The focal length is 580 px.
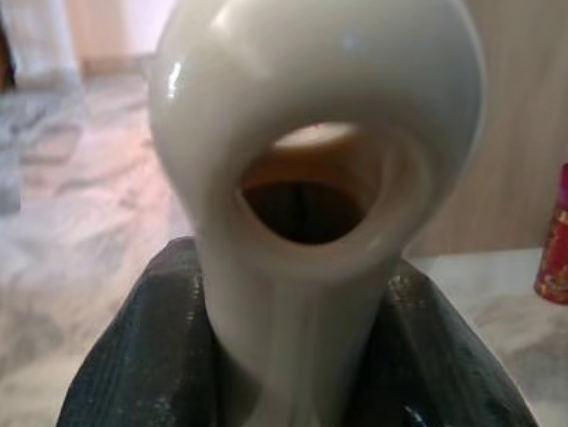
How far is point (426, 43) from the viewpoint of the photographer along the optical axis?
74 millimetres

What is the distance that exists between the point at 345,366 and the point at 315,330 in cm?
1.1

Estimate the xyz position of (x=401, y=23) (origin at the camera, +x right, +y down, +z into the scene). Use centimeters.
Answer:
(1.4, -2.3, 7.2)

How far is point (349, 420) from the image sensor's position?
86mm

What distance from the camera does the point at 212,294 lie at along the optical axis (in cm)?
6.5

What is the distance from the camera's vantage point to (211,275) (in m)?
0.064

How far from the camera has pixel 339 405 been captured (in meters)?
0.081

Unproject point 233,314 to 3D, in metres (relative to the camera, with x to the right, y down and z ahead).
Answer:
(-0.006, 0.011, 0.065)

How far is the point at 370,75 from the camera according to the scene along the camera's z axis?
7.2 cm

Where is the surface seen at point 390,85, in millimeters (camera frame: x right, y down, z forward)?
(13, -16, 73)

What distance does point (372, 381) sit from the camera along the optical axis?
7.7 centimetres

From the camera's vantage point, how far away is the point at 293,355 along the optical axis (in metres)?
0.066

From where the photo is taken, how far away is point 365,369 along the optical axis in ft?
0.259
